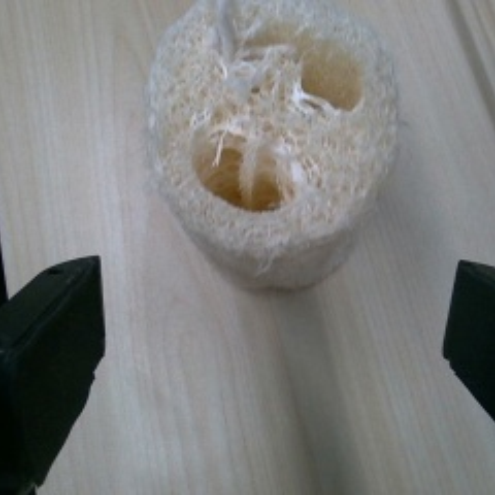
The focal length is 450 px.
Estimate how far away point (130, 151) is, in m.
0.19
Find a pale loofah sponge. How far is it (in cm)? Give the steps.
Location: (271, 87)
Opposite edges: (149, 144), (394, 144)
Size in the image = 394 - 149 = 245 px
Actual size ≈ 5.6 cm
Depth = focal length × actual size / size in the image = 450 × 5.6 / 245 = 10.3 cm
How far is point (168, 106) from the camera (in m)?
0.10
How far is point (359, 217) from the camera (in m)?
0.10
